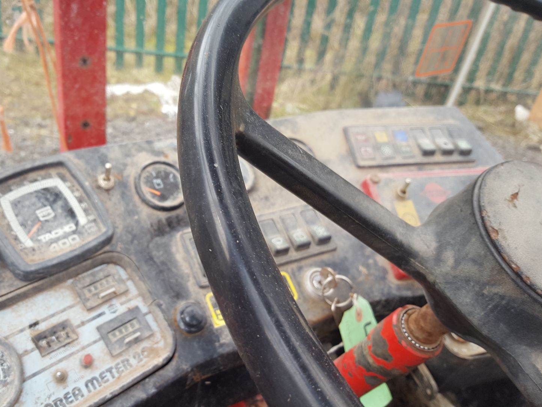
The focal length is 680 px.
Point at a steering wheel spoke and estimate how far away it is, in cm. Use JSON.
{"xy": [329, 194], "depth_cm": 36.3}
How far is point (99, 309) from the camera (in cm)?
46.8
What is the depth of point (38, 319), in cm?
45.2
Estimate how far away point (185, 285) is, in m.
0.495
